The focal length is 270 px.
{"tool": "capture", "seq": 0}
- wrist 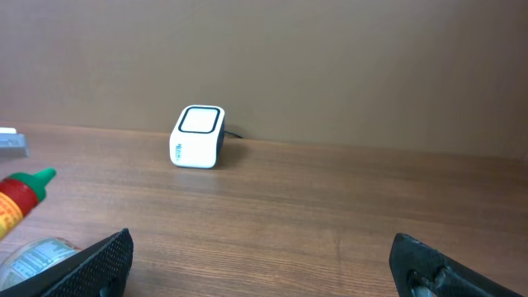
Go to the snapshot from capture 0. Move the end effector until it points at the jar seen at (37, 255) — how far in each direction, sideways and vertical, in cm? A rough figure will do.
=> 19 to the left / 11 down
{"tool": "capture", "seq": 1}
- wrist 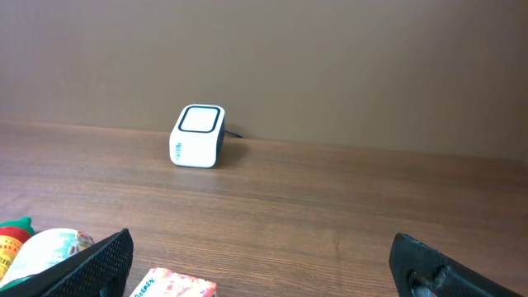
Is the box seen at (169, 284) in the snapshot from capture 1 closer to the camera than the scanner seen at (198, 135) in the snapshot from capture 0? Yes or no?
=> yes
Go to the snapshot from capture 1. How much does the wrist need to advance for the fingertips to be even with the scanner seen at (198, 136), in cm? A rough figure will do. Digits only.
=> 38
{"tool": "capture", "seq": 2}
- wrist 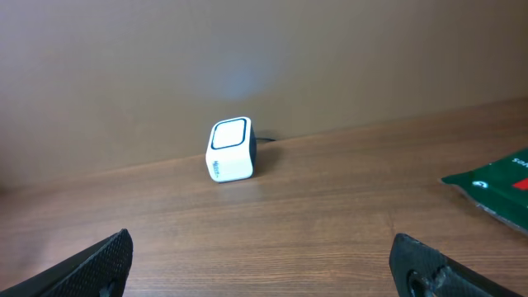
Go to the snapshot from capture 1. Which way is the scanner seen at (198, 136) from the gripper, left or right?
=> left
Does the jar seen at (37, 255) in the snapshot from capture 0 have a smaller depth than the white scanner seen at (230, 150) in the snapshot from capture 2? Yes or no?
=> yes
